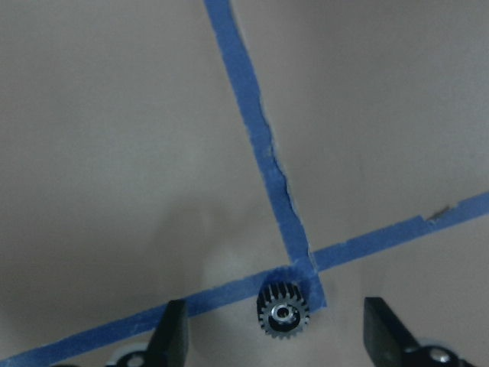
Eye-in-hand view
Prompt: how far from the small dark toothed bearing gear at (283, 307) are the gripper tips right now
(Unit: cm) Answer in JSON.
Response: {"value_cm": 1.1}

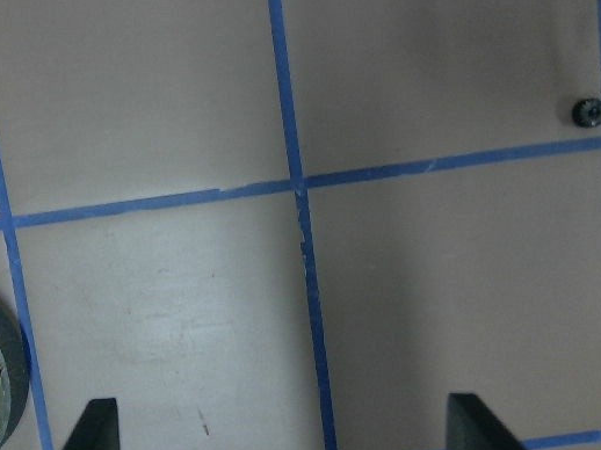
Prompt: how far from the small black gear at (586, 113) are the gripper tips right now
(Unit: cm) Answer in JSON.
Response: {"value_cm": 37.7}

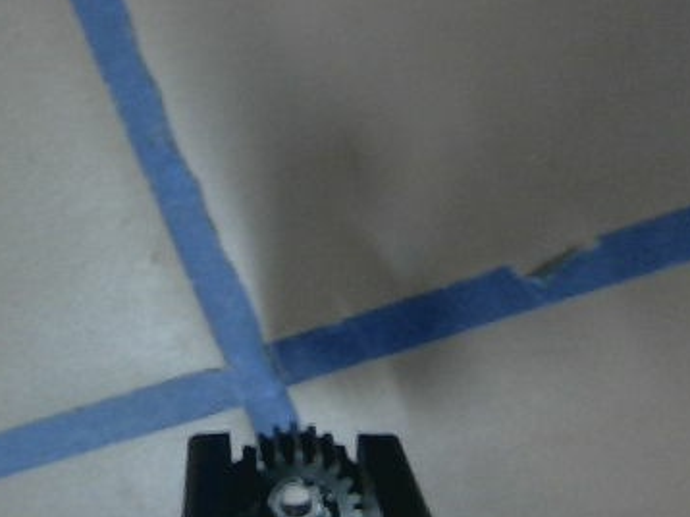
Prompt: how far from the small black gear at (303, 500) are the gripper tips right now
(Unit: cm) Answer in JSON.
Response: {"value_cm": 1.3}

